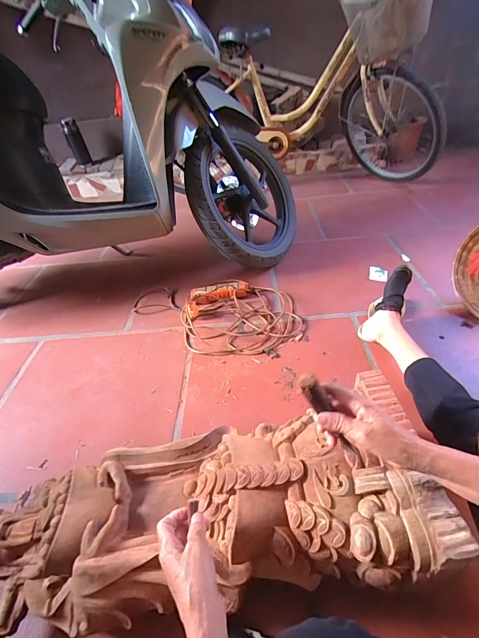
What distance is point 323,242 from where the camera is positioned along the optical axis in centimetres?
142.7

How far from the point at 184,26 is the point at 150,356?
2.912 feet

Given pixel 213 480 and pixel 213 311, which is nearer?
pixel 213 480

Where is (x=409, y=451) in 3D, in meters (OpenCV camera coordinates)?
(0.195, 0.152, 0.379)

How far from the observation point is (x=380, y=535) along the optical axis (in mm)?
428

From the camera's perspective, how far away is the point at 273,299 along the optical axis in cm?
115.0

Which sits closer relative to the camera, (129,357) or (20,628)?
(20,628)

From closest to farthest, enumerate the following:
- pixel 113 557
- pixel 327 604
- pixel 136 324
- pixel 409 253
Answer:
pixel 113 557 → pixel 327 604 → pixel 136 324 → pixel 409 253

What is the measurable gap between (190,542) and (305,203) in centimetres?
167.1

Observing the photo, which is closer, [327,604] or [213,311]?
[327,604]

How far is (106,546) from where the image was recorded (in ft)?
1.584

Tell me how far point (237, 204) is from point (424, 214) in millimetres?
1020

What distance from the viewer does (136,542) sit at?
0.488 metres

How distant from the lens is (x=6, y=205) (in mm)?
942

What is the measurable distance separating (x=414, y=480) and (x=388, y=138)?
194.4cm

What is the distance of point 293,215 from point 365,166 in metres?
1.044

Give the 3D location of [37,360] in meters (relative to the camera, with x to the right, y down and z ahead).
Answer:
(-0.628, 0.129, 1.024)

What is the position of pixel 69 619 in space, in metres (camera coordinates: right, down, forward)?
(-0.248, 0.438, 0.479)

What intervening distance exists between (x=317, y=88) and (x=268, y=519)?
1.811 metres

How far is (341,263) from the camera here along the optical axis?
1304 mm

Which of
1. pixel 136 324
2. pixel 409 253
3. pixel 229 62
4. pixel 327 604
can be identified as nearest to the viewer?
pixel 327 604

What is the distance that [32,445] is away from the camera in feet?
2.629

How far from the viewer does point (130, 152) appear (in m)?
0.997
